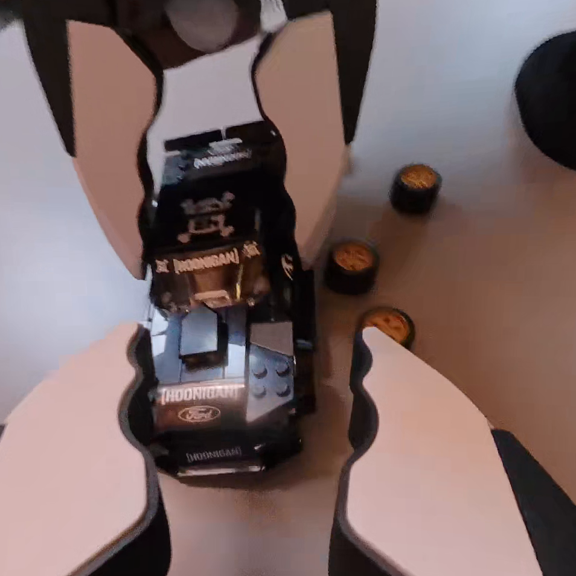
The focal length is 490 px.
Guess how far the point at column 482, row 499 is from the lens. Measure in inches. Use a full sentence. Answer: The estimated depth of the point at column 482, row 499 from the camera is 2.9 inches.
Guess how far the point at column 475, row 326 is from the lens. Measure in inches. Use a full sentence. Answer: The estimated depth of the point at column 475, row 326 from the camera is 8.8 inches.
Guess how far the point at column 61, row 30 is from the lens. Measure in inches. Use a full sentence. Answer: The estimated depth of the point at column 61, row 30 from the camera is 6.1 inches.
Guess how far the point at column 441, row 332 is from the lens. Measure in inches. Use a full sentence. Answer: The estimated depth of the point at column 441, row 332 from the camera is 8.7 inches.
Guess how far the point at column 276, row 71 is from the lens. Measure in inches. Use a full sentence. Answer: The estimated depth of the point at column 276, row 71 from the camera is 6.6 inches.
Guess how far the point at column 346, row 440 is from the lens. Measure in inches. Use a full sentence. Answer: The estimated depth of the point at column 346, row 440 from the camera is 7.4 inches.
